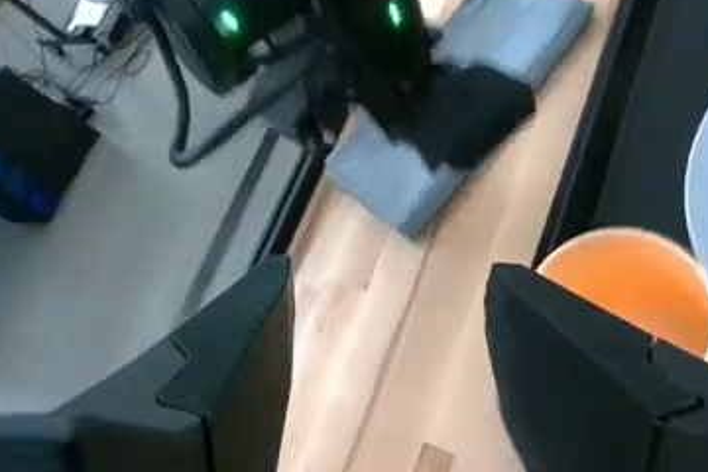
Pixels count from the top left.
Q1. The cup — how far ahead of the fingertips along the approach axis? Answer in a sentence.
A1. Only counting the approach direction, the cup is forward of the fingertip plane by 19.0 cm.

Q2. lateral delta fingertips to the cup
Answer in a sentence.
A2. Lining my fingers up with the cup takes a sideways move of 13.6 cm to the right.

